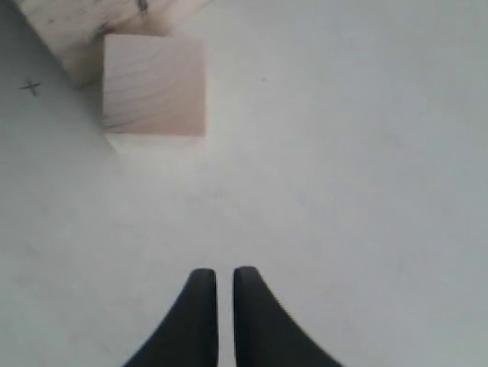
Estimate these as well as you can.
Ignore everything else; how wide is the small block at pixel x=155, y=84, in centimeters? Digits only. 3.8
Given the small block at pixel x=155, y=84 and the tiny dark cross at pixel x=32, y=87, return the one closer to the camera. small block
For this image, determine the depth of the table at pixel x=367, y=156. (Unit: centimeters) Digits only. 21.5
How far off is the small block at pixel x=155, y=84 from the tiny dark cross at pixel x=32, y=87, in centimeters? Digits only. 7.1
